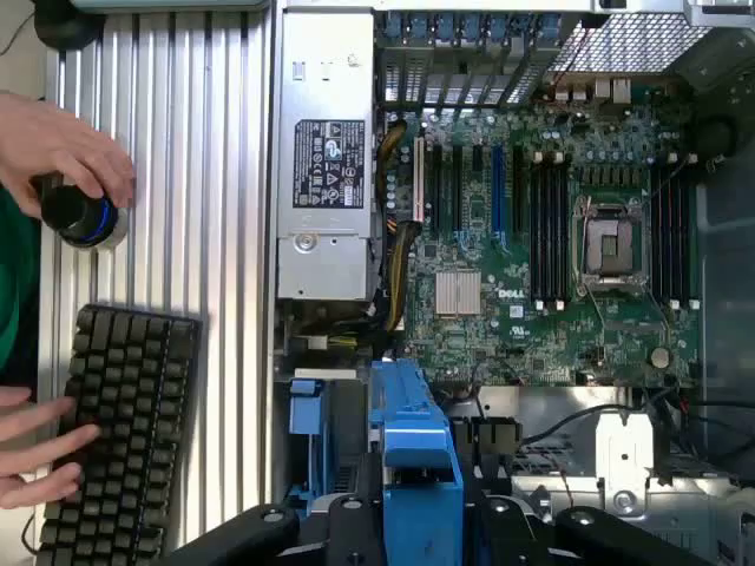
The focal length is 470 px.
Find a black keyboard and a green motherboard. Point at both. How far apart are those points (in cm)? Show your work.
Black keyboard: pixel (132, 362), depth: about 45.7 cm
Green motherboard: pixel (555, 254), depth: about 46.4 cm
Offset across the image: about 43.4 cm
Depth offset = 46.4 - 45.7 = 0.7 cm
Straight-line distance = sqrt(offset across the image^2 + depth offset^2) = sqrt(43.4^2 + 0.7^2) = 43.4 cm
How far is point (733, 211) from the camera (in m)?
0.424
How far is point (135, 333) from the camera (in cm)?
45.7
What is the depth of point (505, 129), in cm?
47.3
